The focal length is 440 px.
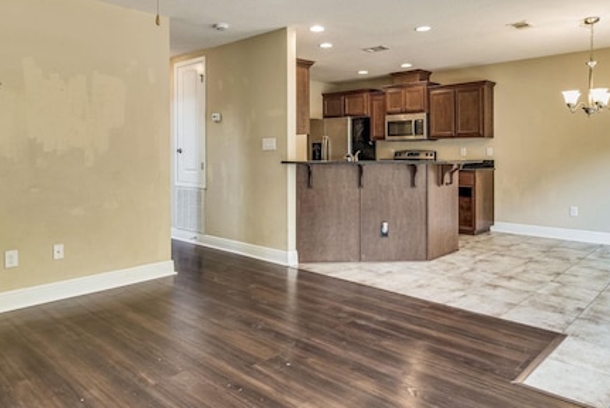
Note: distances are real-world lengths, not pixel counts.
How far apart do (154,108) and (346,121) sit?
416cm

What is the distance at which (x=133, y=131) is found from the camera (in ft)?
13.5

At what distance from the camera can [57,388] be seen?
91.9 inches

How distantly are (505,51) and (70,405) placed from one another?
5.81 m

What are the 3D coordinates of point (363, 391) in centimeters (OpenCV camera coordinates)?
(29, 92, 220)

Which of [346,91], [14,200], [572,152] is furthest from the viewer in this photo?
[346,91]

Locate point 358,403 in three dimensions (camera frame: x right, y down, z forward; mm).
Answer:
(261, 933, 2102)

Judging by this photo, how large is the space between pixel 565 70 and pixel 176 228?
5.82 m

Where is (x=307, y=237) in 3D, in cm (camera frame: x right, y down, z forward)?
(5, 36, 485)

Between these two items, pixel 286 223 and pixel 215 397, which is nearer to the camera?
pixel 215 397

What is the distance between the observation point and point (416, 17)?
13.5 feet

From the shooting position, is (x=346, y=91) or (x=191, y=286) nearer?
(x=191, y=286)

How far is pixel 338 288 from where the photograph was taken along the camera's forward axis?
3.89 metres

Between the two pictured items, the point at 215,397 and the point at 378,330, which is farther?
the point at 378,330

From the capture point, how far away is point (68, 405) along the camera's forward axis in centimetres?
217

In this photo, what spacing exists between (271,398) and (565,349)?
5.86 feet

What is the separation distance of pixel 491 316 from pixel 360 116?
16.8 feet

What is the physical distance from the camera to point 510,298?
11.5 ft

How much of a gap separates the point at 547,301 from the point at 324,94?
5716 mm

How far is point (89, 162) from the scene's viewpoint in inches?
153

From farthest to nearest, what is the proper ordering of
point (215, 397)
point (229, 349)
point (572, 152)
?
point (572, 152)
point (229, 349)
point (215, 397)

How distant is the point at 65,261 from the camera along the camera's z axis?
383cm

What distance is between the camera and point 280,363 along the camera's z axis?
2.52 m
